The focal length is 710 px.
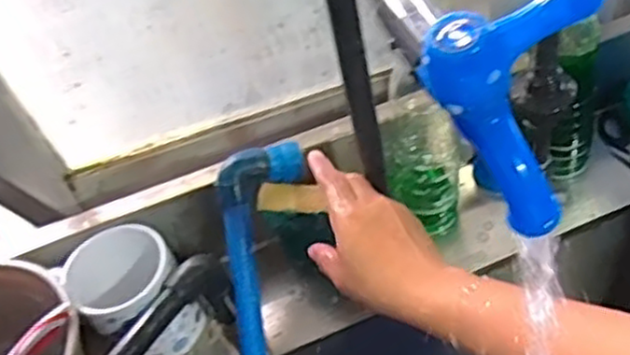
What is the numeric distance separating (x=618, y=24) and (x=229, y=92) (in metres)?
0.393

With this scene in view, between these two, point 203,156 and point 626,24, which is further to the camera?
point 203,156

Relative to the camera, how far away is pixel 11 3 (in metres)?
0.616

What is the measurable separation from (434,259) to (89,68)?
369 millimetres

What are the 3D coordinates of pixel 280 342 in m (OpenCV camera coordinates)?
(-0.028, 0.152, 0.680)

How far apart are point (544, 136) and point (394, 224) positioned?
0.184 metres

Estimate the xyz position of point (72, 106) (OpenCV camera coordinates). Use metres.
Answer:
(-0.214, -0.066, 0.696)

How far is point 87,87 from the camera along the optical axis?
2.262 feet

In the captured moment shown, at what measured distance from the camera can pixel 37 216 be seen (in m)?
0.710

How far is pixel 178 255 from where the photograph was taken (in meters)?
0.650

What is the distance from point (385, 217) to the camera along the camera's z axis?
0.504m

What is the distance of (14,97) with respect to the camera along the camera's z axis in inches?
26.52

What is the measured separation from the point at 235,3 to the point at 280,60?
0.260 ft

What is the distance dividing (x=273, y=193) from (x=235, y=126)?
18.9 centimetres

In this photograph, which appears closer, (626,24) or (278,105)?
(626,24)

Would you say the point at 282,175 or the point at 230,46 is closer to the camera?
the point at 282,175

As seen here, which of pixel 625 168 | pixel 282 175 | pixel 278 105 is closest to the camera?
pixel 282 175

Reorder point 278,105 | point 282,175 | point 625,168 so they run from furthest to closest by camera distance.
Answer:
point 278,105, point 625,168, point 282,175

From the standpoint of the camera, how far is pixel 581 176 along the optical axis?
2.176ft

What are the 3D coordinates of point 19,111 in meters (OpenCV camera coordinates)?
(-0.253, -0.059, 0.683)

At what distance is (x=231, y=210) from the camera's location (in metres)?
0.588

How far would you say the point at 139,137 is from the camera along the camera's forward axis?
0.743 metres

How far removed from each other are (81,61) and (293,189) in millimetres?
229
